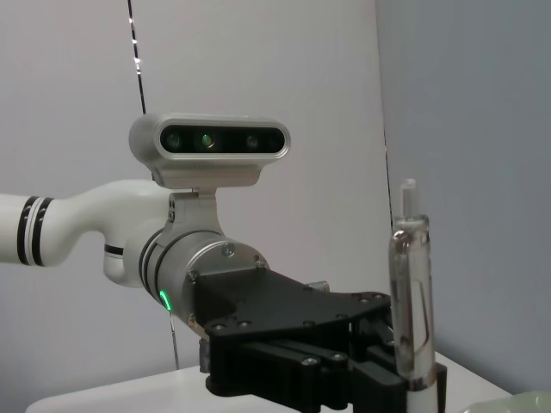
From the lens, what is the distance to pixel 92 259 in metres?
0.783

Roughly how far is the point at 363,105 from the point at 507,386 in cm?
47.5

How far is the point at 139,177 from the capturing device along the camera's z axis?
0.788 metres

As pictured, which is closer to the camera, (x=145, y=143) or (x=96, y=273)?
(x=145, y=143)

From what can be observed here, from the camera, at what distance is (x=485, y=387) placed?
2.230 feet

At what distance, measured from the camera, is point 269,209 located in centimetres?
85.3

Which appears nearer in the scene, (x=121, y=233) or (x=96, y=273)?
(x=121, y=233)

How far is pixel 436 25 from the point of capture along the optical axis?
0.717 m

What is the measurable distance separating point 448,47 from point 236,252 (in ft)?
1.768

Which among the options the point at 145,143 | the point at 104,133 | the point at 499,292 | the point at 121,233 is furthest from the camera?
the point at 104,133

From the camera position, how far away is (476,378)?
70.7 cm

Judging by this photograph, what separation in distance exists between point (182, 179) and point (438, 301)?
0.622m

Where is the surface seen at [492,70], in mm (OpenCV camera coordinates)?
(251, -163, 627)

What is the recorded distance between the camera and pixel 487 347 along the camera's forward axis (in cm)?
71.7

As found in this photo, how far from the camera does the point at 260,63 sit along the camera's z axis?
819 mm

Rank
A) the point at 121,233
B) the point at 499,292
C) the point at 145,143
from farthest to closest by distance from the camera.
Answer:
1. the point at 499,292
2. the point at 121,233
3. the point at 145,143

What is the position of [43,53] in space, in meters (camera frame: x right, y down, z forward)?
(-0.330, -0.214, 0.731)

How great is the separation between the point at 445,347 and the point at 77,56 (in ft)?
2.296

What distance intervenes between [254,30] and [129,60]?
0.638 feet

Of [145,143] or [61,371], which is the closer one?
[145,143]

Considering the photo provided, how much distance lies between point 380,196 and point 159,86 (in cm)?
40.8

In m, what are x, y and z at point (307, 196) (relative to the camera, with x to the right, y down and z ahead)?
(0.044, -0.019, 0.869)

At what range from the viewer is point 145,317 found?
32.12 inches
